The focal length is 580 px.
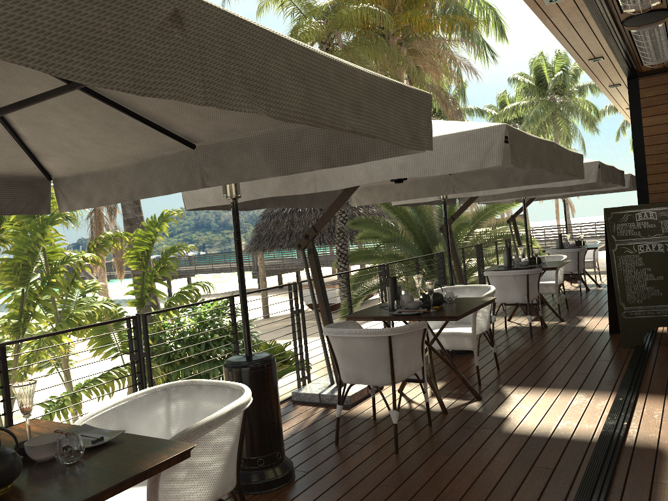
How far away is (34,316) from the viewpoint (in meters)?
7.57

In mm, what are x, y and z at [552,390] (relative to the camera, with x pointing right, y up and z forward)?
(1721, -1191, 4563)

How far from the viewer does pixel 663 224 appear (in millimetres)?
5818

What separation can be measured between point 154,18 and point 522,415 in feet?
12.5

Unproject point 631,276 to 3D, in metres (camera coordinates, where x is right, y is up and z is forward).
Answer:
(2.98, -0.38, 5.80)

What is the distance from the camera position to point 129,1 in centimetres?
98

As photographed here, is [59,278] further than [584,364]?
Yes

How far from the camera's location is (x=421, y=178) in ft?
19.0

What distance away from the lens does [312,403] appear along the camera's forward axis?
190 inches

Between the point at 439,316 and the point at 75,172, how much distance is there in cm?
250

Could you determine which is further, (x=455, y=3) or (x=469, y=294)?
(x=455, y=3)

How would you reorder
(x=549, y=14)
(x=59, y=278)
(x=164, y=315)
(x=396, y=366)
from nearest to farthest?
(x=396, y=366) < (x=549, y=14) < (x=59, y=278) < (x=164, y=315)

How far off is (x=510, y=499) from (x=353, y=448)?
45.1 inches

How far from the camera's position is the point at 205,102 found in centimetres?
111

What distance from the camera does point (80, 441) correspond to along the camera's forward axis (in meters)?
1.84

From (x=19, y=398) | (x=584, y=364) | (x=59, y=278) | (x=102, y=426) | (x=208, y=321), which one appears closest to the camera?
(x=19, y=398)

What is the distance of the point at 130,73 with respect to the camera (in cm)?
97

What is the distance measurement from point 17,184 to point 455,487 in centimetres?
290

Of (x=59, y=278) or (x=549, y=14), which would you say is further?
(x=59, y=278)

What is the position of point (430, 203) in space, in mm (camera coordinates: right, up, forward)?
(1373, 514, 8198)

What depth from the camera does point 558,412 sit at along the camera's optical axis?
4044 mm

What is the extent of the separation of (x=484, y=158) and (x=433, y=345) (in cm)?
246

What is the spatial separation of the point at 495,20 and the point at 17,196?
77.4ft
